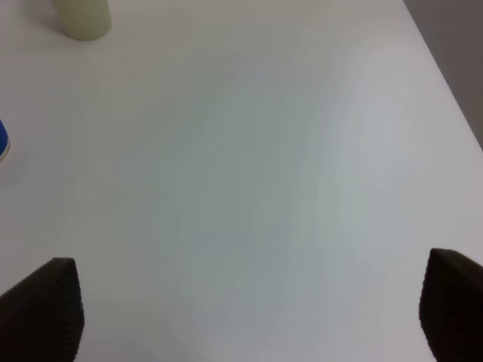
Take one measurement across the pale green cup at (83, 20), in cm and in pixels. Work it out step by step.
True size ≈ 5.2 cm
Edge pixels: (61, 20), (110, 20)
Size in the image = 110 - 61 = 49 px
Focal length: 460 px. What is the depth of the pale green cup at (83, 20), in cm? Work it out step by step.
Distance from the camera = focal length · true size / size in the image = 460 · 5.2 / 49 = 48.8 cm
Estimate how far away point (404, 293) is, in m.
0.342
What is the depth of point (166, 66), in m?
0.496
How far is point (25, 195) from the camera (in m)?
0.385
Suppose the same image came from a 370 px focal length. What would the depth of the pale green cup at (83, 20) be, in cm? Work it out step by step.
Distance from the camera = focal length · true size / size in the image = 370 · 5.2 / 49 = 39.3 cm
